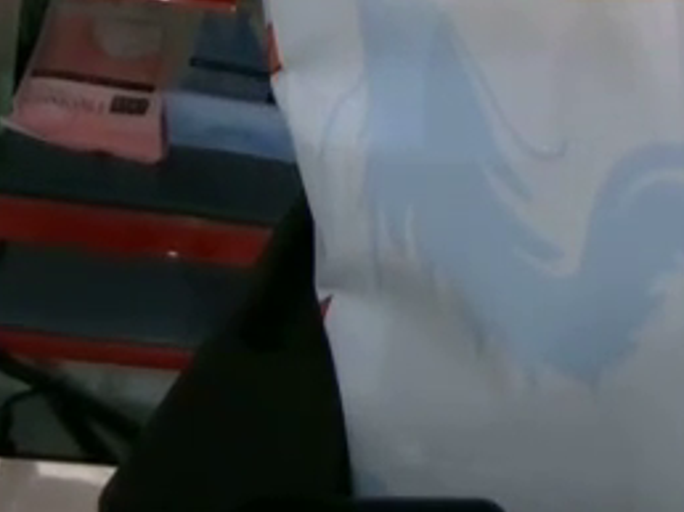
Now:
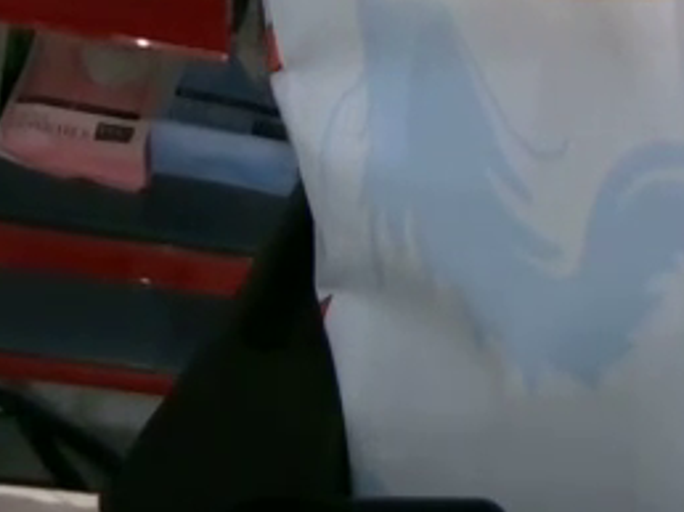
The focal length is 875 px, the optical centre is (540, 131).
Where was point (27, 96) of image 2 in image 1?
[42, 71]
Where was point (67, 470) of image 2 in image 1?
[99, 447]
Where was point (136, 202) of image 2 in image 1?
[154, 175]
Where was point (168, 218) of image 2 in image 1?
[187, 190]
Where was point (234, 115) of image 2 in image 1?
[248, 85]
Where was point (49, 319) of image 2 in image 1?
[75, 298]
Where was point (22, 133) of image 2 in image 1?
[38, 108]
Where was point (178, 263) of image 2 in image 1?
[199, 235]
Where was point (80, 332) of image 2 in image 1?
[106, 310]
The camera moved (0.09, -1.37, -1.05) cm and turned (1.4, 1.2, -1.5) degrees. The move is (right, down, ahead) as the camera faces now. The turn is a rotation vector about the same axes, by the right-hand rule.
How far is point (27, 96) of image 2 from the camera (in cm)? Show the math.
Match in image 1: (42, 71)
Lens distortion: small
Corrected for the turn = (42, 71) rotated by (-1.4, -1.2, 1.5) degrees = (20, 78)
Shift in y = 78 - 96 = -18 px
Pixels from centre = 78 - 131 = -53 px
Depth = (focal length * move down - pixels from centre * move ahead) / shift = (875 * (-1.37) - (-53) * (-1.05)) / (-18) = (-1198.75 - 55.65) / (-18) = -1254.4 / (-18) = 69.7 cm
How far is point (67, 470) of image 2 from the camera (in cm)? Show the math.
Match in image 1: (99, 447)
Lens distortion: small
Corrected for the turn = (99, 447) rotated by (-1.4, -1.2, 1.5) degrees = (63, 463)
Shift in y = 463 - 470 = -7 px, too small to triangulate
Depth ≈ 105.5 cm
